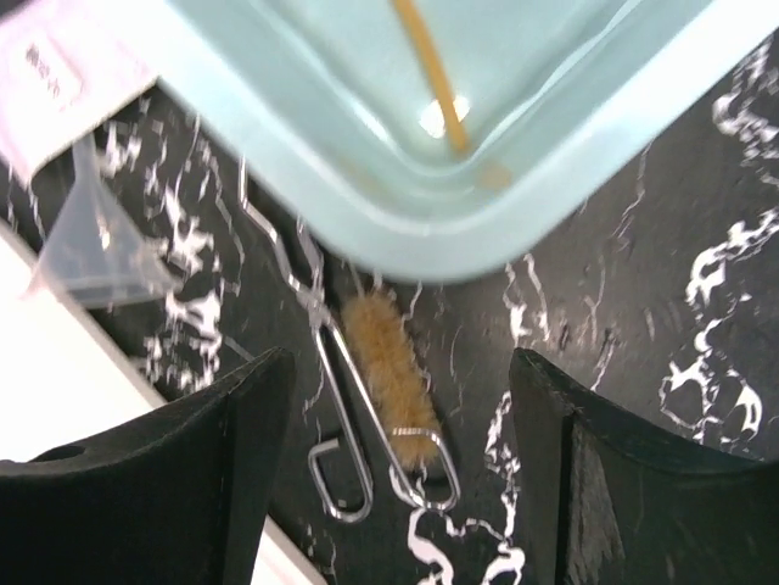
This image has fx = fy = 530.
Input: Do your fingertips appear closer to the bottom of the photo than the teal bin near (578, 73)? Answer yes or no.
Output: Yes
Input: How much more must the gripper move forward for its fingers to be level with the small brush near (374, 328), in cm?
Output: 6.2
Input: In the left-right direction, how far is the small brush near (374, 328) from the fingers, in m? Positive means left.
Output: 0.015
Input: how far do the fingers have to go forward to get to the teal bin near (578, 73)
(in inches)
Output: 5.2
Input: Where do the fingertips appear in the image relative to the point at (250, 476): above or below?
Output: Above
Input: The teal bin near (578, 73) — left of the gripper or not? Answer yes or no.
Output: No
